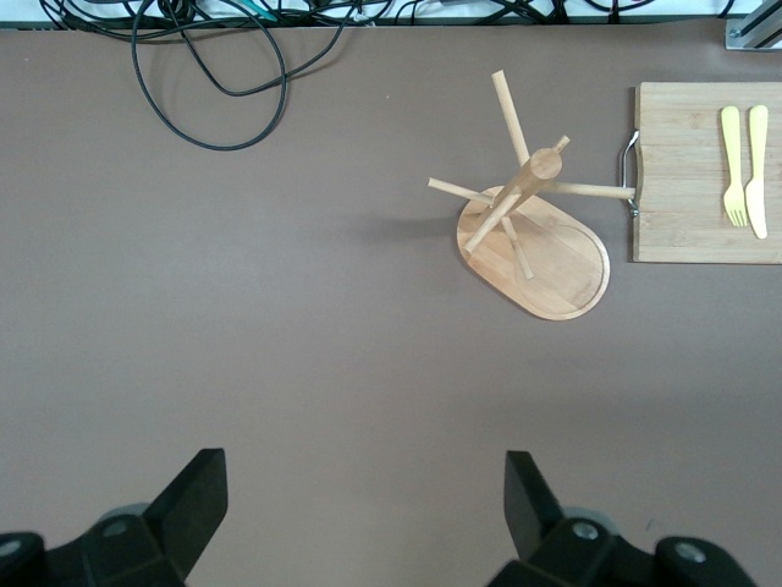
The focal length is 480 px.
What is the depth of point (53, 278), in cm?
66.7
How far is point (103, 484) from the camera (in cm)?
66.4
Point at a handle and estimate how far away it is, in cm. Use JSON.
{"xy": [759, 113], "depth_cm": 61.5}
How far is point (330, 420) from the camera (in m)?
0.656
